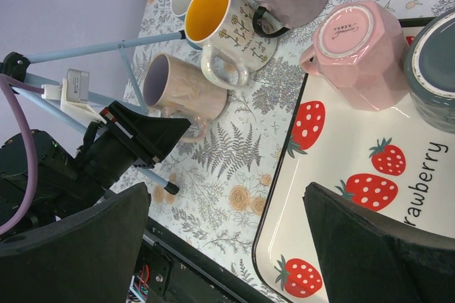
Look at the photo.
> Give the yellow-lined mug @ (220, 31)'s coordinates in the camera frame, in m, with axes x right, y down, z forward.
(-0.009, -0.157, 0.345)
